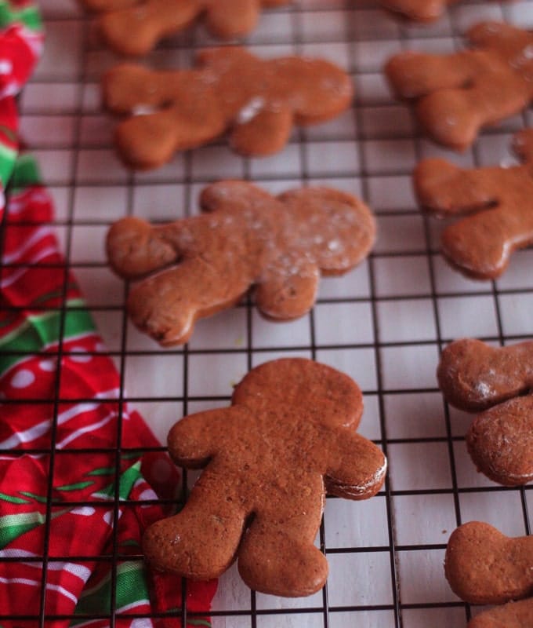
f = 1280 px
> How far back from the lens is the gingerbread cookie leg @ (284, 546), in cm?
34.7 cm.
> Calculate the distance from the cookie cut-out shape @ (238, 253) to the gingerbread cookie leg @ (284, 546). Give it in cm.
10.0 cm.
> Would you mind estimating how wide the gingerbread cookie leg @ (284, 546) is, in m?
0.022 m.
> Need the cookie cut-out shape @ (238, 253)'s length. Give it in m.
0.081 m.
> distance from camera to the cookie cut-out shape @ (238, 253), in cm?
40.2 cm.
